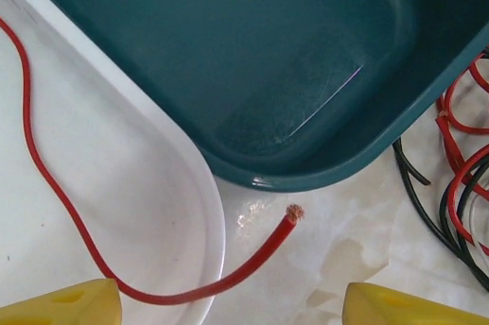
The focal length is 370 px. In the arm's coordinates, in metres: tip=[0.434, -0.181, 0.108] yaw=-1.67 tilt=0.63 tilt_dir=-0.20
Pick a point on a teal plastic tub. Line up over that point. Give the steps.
Teal plastic tub: at (264, 48)
Going straight down, the gripper lands at: (227, 288)
Offset right in the image: about 0.023 m
Offset up in the image: about 0.111 m
Image right, in the arm's axes = (cos(yaw), sin(yaw)) = (cos(-1.67), sin(-1.67)) = (-0.099, -0.995)
Image up, in the arm's axes = (-sin(yaw), cos(yaw)) = (0.995, -0.099)
Move = offset right * image right + offset up * image up = 0.023 * (-0.099, -0.995) + 0.111 * (0.995, -0.099) = (0.108, -0.034) m
Target = tip + move = (0.434, -0.181) + (0.108, -0.034) = (0.542, -0.215) m
Distance to move = sqrt(0.108^2 + (-0.034)^2) = 0.113 m
Lined up before the move (within 0.02 m)? 0.113 >= 0.02, so no
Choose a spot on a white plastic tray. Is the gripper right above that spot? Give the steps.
White plastic tray: at (202, 218)
Going straight down, the gripper lands at: (227, 288)
Offset right in the image: about -0.007 m
Offset up in the image: about 0.021 m
Image right, in the arm's axes = (cos(yaw), sin(yaw)) = (cos(-1.67), sin(-1.67)) = (-0.099, -0.995)
Image up, in the arm's axes = (-sin(yaw), cos(yaw)) = (0.995, -0.099)
Move = offset right * image right + offset up * image up = -0.007 * (-0.099, -0.995) + 0.021 * (0.995, -0.099) = (0.022, 0.005) m
Target = tip + move = (0.434, -0.181) + (0.022, 0.005) = (0.456, -0.176) m
Distance to move = sqrt(0.022^2 + 0.005^2) = 0.023 m
Lined up (within 0.02 m)? 0.023 >= 0.02, so no
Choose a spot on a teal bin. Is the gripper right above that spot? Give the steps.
Teal bin: at (245, 39)
Going straight down, the gripper lands at: (227, 288)
Offset right in the image: about 0.013 m
Offset up in the image: about 0.116 m
Image right, in the arm's axes = (cos(yaw), sin(yaw)) = (cos(-1.67), sin(-1.67)) = (-0.099, -0.995)
Image up, in the arm's axes = (-sin(yaw), cos(yaw)) = (0.995, -0.099)
Move = offset right * image right + offset up * image up = 0.013 * (-0.099, -0.995) + 0.116 * (0.995, -0.099) = (0.114, -0.024) m
Target = tip + move = (0.434, -0.181) + (0.114, -0.024) = (0.548, -0.205) m
Distance to move = sqrt(0.114^2 + (-0.024)^2) = 0.116 m
Lined up (within 0.02 m)? 0.116 >= 0.02, so no
